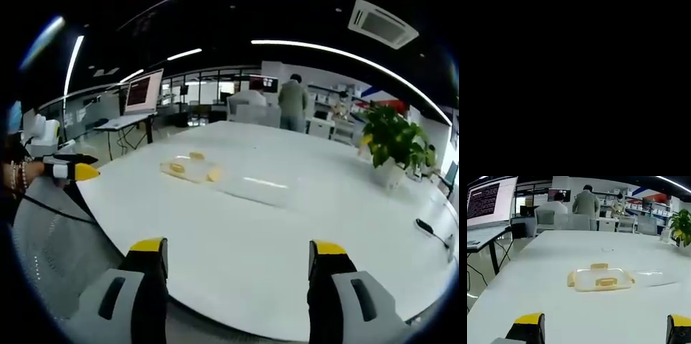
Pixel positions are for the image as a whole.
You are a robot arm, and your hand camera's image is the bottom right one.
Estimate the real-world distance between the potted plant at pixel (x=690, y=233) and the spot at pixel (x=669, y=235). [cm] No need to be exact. 37
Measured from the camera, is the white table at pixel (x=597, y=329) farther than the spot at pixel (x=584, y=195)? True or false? false
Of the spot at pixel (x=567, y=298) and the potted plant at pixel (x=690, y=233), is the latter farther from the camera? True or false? true
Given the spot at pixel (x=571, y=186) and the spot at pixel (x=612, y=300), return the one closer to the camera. spot at pixel (x=612, y=300)
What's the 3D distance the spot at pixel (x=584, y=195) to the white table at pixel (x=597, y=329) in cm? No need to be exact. 274
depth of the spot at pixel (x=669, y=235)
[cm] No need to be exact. 91
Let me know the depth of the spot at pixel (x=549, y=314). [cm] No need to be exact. 25
